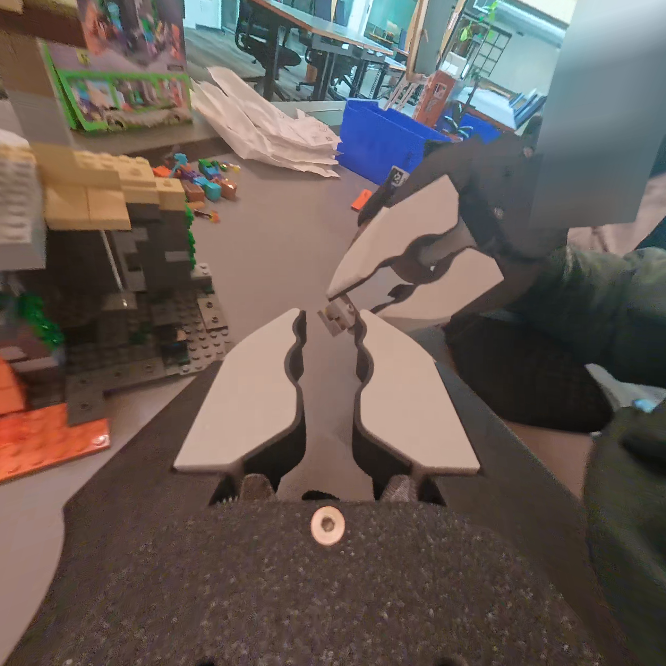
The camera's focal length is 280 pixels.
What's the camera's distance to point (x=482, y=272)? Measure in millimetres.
156 millimetres.
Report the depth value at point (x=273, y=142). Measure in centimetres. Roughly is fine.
45 centimetres.
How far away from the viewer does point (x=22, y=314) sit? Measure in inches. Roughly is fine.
5 inches.
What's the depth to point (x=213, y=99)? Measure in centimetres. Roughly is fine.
48 centimetres.
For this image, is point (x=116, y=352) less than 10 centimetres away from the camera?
No.
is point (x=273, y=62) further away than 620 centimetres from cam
No.
